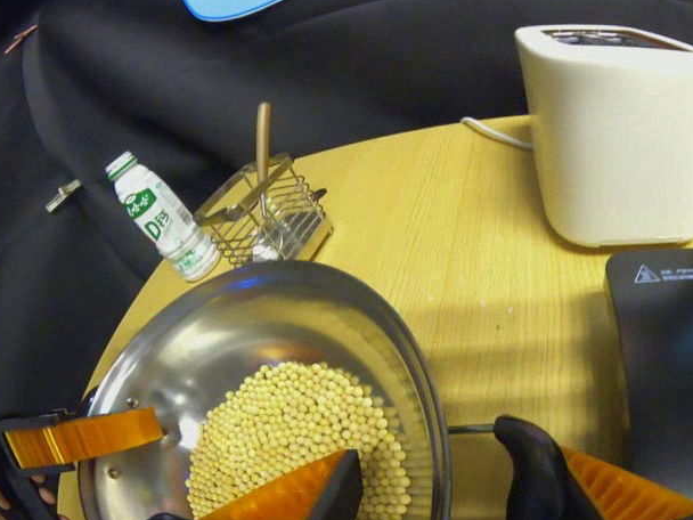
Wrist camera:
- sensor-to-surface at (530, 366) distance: 19 cm
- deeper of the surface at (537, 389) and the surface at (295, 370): the surface at (295, 370)
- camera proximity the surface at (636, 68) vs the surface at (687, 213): the surface at (636, 68)
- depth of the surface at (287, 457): 19 cm
